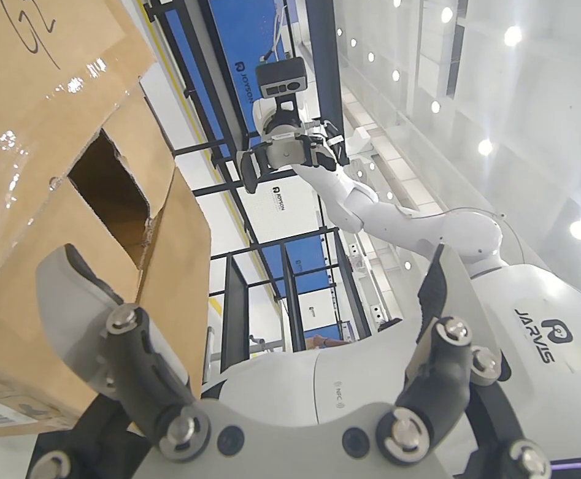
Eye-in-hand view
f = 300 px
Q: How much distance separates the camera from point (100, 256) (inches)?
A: approx. 7.9 inches
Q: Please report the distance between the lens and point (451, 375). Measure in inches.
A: approx. 2.7 inches
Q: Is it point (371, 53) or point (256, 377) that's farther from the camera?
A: point (371, 53)
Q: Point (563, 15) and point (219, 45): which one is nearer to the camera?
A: point (219, 45)
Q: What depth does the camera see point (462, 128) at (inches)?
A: approx. 190.2 inches
